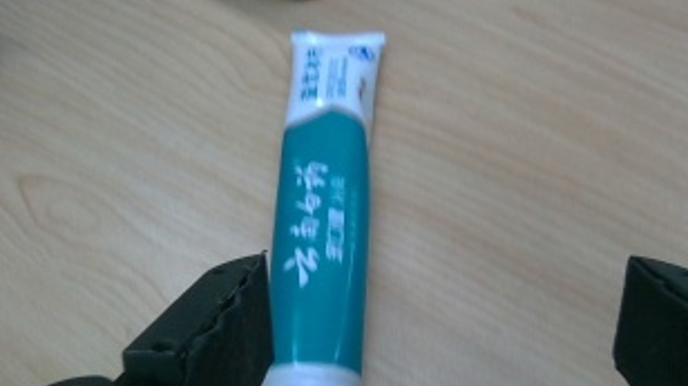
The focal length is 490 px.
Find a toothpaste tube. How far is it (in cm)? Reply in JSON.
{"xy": [320, 219], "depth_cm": 16.6}
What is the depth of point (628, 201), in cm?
20.4
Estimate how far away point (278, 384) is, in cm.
13.7
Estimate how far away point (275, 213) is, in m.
0.17
